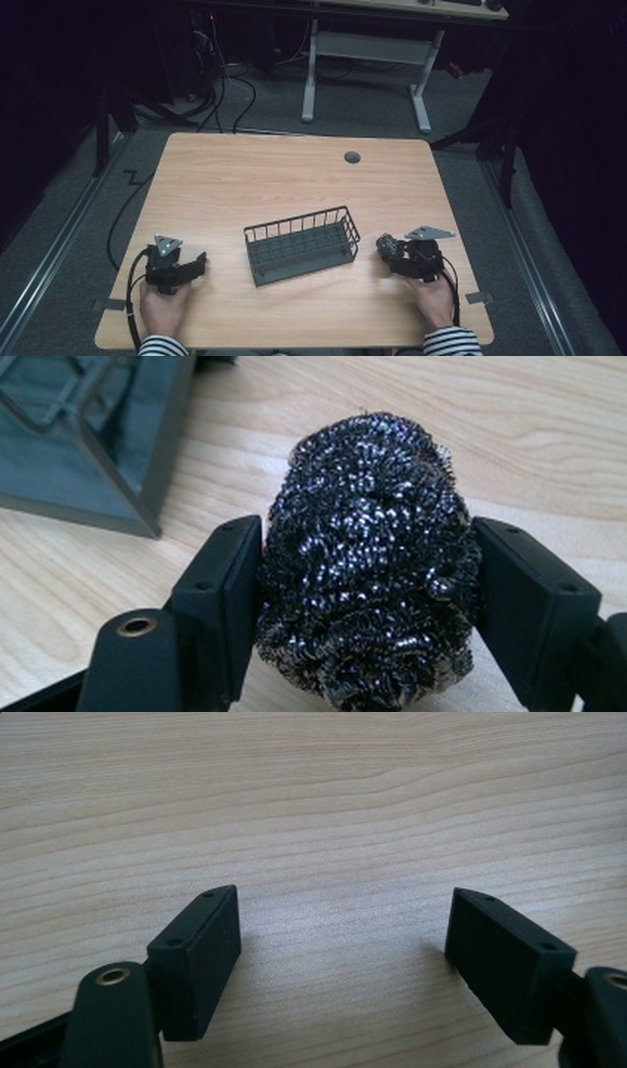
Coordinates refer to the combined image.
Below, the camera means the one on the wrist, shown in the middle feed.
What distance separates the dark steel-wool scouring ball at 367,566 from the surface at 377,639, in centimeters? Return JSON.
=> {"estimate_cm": 1.3}
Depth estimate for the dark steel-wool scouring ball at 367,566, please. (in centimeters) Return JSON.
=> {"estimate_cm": 7.5}
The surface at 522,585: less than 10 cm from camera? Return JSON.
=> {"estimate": true}
